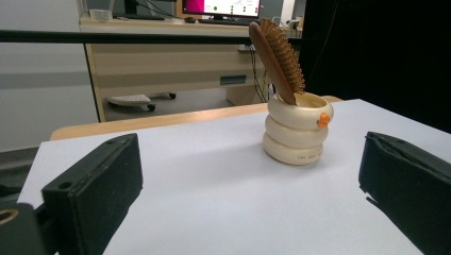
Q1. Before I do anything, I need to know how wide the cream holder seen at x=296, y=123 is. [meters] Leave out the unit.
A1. 0.099

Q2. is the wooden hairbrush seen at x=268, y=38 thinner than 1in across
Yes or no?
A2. no

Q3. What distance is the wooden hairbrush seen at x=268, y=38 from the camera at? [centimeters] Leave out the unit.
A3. 29.9

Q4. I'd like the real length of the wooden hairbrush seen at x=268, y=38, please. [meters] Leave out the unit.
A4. 0.105

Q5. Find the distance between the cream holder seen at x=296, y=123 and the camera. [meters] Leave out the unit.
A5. 0.340

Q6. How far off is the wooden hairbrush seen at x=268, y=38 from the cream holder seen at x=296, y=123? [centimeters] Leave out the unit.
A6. 12.7

